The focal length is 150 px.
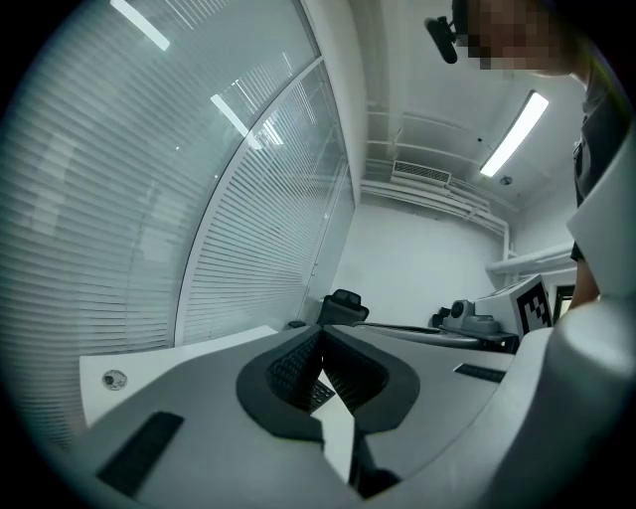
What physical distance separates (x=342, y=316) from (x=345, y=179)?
146.2 centimetres

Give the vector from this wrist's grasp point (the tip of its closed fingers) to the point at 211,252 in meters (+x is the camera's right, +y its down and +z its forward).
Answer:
(-0.375, -0.058, 0.335)

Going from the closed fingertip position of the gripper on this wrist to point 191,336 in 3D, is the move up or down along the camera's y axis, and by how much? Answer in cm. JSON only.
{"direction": "down", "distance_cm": 25.0}

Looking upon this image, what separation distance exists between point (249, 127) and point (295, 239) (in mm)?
659

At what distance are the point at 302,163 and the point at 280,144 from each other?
8.65 inches

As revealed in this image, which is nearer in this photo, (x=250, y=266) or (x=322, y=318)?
(x=250, y=266)

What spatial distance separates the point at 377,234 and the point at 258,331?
2224 millimetres

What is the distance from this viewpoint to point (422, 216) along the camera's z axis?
2294mm

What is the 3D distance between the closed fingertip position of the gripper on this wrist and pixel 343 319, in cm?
145.9

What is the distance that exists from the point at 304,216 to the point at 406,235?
2022mm

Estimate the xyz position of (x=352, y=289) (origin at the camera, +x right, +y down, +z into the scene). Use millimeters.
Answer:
(512, 569, 2264)

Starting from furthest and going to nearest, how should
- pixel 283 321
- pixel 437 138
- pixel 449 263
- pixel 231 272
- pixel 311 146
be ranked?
pixel 449 263, pixel 437 138, pixel 283 321, pixel 311 146, pixel 231 272

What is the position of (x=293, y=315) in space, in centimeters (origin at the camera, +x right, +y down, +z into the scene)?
(-22.2, 54.1, 123.2)

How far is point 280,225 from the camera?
773 mm

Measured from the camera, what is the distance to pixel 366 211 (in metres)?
2.481

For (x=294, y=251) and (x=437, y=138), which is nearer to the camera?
(x=294, y=251)

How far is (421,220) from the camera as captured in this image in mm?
2284

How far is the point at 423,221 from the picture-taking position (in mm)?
2273

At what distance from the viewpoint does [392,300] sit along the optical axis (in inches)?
83.87

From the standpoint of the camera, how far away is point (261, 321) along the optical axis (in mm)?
818

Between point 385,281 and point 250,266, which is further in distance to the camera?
point 385,281

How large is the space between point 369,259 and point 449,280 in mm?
1442

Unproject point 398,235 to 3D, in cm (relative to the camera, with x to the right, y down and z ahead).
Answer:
(131.6, -30.2, 230.0)

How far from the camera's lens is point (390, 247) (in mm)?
2288

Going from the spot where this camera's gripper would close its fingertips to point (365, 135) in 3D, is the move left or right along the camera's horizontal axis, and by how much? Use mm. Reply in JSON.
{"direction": "right", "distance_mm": 636}

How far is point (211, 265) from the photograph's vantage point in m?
0.455

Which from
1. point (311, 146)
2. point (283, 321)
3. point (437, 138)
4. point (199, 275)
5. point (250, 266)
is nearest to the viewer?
point (199, 275)
